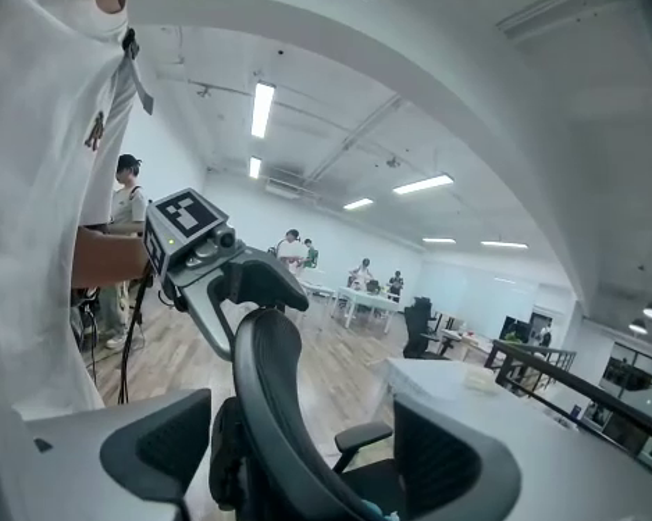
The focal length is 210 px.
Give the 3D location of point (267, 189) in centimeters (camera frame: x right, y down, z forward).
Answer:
(-162.6, -206.2, 582.6)

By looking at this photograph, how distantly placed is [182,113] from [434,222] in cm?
740.7

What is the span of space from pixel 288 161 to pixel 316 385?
196.01 inches

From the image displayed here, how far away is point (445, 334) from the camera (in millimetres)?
2548

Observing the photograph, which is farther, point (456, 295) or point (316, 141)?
point (456, 295)

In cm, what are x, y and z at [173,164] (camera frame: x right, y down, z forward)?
(-275.9, -189.7, 323.0)

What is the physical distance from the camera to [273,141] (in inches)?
161.98

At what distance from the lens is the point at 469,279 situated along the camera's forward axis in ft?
19.124

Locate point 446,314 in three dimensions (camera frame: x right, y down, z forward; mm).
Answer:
(3681, 1527, 5839)

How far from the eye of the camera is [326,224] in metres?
6.387

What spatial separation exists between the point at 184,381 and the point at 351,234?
5.884m

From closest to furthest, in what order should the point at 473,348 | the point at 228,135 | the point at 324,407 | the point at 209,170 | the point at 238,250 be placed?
the point at 238,250 → the point at 324,407 → the point at 473,348 → the point at 228,135 → the point at 209,170

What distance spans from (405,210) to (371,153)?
3154 mm

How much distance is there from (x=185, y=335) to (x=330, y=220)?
16.973ft

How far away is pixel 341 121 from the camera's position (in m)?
3.121

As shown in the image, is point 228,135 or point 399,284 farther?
point 399,284

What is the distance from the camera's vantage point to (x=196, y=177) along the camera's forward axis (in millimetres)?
4755

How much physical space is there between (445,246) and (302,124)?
564.0cm

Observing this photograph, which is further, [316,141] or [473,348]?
[316,141]

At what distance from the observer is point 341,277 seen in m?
6.489

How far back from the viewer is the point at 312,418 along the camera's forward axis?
4.547ft

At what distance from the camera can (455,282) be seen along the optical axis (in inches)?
240.83

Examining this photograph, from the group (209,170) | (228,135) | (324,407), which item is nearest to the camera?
(324,407)
